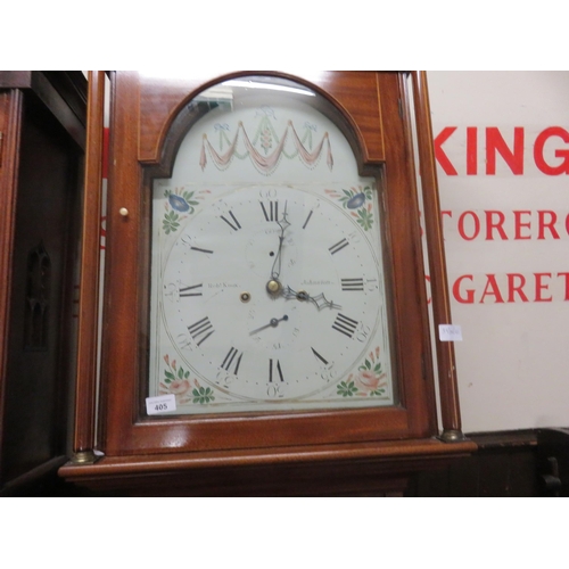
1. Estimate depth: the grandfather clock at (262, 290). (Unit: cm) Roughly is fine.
90 cm
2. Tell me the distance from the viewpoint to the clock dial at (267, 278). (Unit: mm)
899 mm
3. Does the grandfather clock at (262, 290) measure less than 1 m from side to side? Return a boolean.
true
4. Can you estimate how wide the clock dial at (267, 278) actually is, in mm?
322 mm
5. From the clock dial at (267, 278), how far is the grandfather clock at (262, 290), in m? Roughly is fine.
0.02 m
